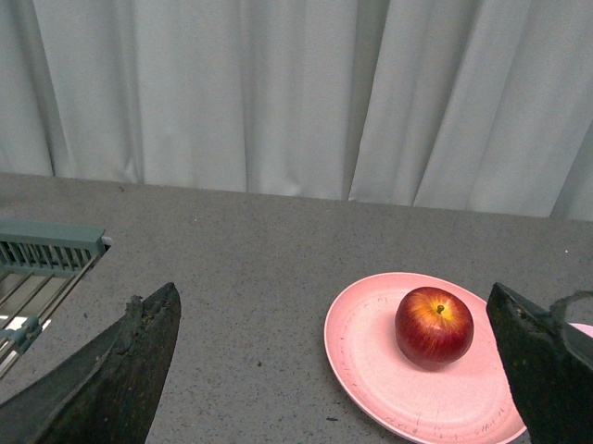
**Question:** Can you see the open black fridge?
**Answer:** no

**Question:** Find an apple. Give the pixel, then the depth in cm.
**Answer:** (x=435, y=326), 37 centimetres

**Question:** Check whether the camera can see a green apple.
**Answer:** no

